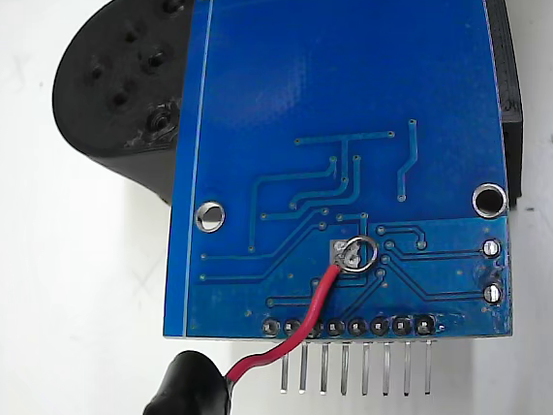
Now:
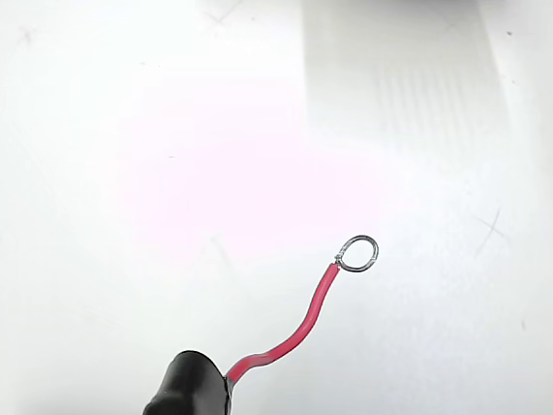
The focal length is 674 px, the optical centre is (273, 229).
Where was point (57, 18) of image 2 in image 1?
out of view
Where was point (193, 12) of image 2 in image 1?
[105, 270]
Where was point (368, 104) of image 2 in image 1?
out of view
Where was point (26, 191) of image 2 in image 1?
out of view
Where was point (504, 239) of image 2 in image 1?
out of view
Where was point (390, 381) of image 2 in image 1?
out of view
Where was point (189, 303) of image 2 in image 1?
out of view
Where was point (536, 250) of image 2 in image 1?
out of view
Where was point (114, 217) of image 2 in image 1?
out of view
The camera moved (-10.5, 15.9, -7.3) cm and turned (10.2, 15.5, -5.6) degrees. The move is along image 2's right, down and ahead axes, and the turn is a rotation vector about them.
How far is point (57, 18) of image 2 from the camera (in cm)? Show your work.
Same point in image 1: out of view, so can't triangulate
Depth ≈ 32.0 cm
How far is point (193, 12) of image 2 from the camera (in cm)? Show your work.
Same point in image 1: (105, 270)
Lens distortion: too large to triangulate
Depth ≈ 31.2 cm
